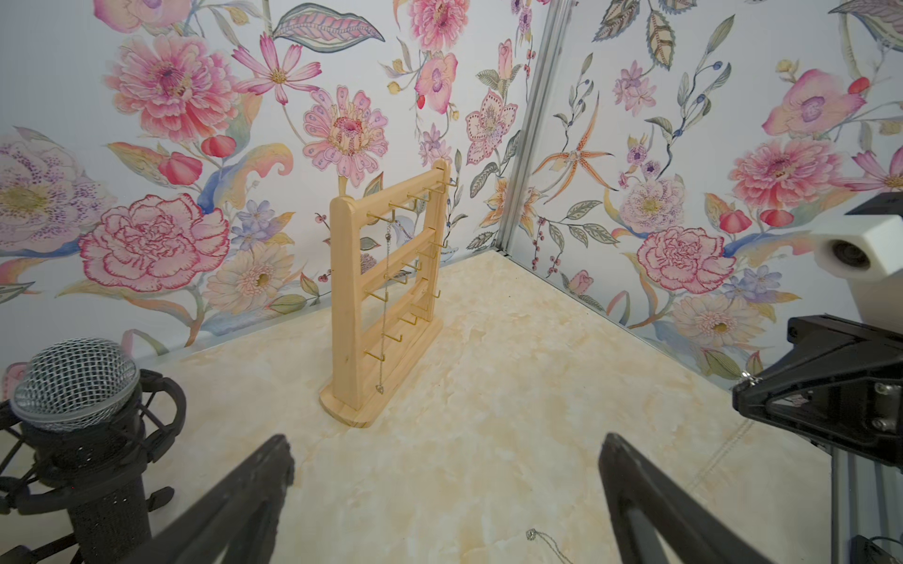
Input: Does the microphone at column 76, row 408 appear on the left or right relative to the tool tip?
A: left
B: right
Output: A
Input: How far must the end effector move forward until its tips are level with the microphone at column 76, row 408?
A: 0.100 meters
B: 0.070 meters
Output: B
